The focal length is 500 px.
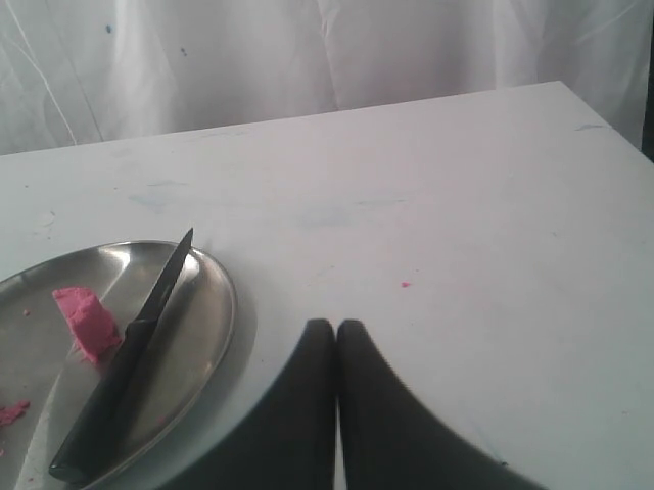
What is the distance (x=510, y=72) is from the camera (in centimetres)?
74.0

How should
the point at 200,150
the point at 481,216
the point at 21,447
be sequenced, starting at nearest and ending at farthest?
1. the point at 21,447
2. the point at 481,216
3. the point at 200,150

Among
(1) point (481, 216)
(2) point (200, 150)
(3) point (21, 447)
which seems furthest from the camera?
(2) point (200, 150)

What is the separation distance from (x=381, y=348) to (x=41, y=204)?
0.646 m

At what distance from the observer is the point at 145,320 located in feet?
1.260

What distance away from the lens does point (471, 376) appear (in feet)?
1.058

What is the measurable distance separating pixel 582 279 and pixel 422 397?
355 millimetres

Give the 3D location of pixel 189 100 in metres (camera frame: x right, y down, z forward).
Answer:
(-0.215, -0.192, 0.798)

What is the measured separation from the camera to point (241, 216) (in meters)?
0.530

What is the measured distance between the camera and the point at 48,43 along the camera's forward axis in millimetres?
762

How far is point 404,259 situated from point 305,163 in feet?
0.758

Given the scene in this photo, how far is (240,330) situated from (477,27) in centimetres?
55.4

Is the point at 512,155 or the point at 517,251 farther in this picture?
the point at 512,155

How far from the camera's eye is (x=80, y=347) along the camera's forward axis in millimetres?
383

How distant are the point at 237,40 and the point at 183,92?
12.4cm

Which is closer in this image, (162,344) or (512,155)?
(162,344)

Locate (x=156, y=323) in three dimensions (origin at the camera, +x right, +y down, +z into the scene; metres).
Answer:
(-0.130, 0.078, 0.390)

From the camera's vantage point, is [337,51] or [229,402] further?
[337,51]

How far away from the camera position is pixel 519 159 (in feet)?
1.793

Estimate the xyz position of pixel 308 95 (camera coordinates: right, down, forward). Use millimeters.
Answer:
(-27, -197, 781)

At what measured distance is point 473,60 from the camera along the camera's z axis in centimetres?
73.5

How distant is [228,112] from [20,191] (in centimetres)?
31.1

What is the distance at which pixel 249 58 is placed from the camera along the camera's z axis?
0.755 m
